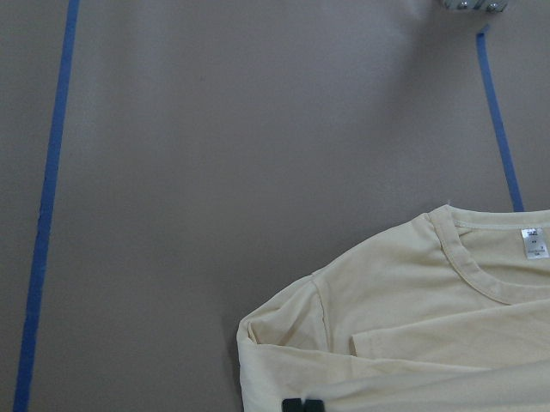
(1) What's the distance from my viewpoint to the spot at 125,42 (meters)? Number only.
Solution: 0.363
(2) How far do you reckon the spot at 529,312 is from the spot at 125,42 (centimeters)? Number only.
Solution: 41.5
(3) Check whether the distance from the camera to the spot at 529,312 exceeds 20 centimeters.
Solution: yes
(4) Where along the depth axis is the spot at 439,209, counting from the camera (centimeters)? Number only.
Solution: 34.1
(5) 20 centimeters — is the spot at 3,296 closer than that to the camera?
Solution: no
